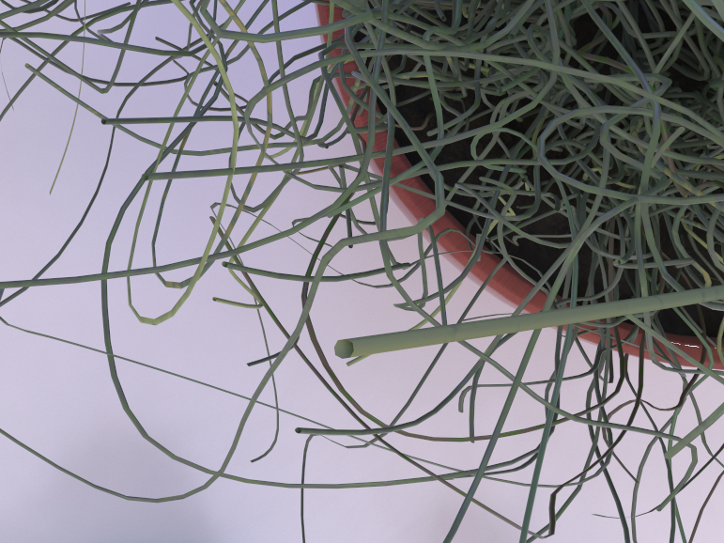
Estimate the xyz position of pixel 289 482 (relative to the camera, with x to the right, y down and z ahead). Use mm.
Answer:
(-29, 84, 334)

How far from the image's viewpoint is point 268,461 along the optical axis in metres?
0.33

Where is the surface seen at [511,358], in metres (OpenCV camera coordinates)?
(0.06, 0.03, 0.33)

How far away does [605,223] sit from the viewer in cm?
24

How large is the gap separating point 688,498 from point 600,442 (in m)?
0.04

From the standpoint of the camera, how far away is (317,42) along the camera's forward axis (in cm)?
33

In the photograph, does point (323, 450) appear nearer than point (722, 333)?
No

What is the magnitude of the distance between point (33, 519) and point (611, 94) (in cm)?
27

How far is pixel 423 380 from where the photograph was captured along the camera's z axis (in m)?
0.21

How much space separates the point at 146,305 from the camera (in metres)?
0.33

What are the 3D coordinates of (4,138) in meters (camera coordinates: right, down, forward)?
(-0.14, -0.05, 0.33)

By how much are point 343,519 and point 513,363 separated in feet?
0.30

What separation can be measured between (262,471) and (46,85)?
176 millimetres

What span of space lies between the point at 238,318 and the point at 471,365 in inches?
3.7

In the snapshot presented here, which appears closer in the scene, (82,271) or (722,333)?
(722,333)

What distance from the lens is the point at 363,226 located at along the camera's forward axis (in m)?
0.33

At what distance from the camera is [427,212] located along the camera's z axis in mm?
224

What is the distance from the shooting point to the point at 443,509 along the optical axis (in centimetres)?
33

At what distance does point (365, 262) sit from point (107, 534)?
0.15 m

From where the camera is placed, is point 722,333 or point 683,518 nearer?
point 722,333

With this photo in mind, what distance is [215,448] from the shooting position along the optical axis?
0.33 m
